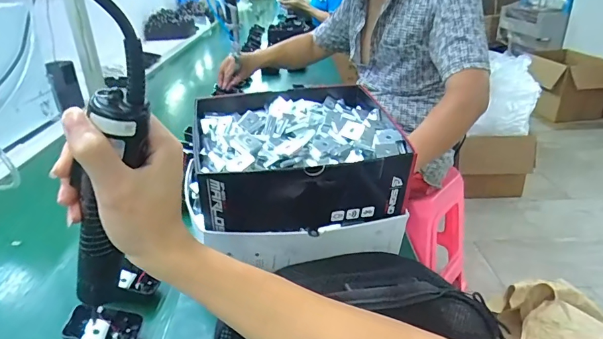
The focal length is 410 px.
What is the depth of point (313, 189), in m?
0.459
